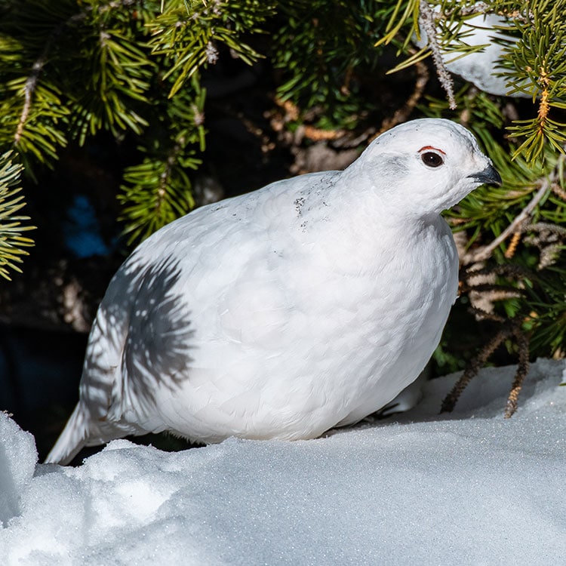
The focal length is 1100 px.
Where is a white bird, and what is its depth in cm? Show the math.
Pixel: (284, 299)
Opposite edges: (47, 458), (496, 171)
Apparent size = √((496 - 47)² + (458 - 171)²) = 533 px
Physical size ≈ 29.0 cm
Depth = focal length × physical size / apparent size = 1100 × 29.0 / 533 = 59.8 cm
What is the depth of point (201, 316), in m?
0.613
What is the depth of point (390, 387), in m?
0.623
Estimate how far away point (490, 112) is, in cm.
70.8
